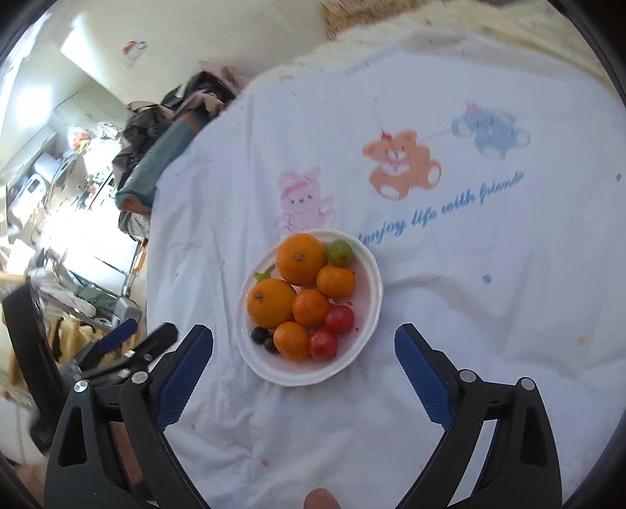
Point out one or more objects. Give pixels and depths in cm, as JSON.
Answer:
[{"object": "green grape", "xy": [339, 251], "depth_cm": 26.9}, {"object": "white cartoon-bear bedsheet", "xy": [488, 313], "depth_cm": 17.1}]

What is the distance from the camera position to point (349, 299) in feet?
0.889

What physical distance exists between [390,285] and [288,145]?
0.362 metres

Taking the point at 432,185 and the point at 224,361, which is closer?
the point at 432,185

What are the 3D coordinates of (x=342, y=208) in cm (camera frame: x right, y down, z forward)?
(5.4, -7.2, 32.6)

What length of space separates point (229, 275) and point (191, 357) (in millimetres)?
300

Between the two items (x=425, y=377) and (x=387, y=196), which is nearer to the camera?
(x=425, y=377)

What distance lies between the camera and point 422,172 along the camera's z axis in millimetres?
278

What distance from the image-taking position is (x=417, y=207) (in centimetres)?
26.3

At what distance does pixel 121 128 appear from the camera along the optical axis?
1.997 m

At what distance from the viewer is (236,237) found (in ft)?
1.349

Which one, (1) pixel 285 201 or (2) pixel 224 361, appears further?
(1) pixel 285 201

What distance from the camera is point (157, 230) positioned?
1.566 ft

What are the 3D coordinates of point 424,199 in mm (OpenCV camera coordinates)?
(147, -75, 262)

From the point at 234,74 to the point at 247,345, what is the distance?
1.399 m

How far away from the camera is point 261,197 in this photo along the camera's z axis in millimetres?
427

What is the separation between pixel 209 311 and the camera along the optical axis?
0.356 metres

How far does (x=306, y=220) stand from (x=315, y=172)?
9.7cm
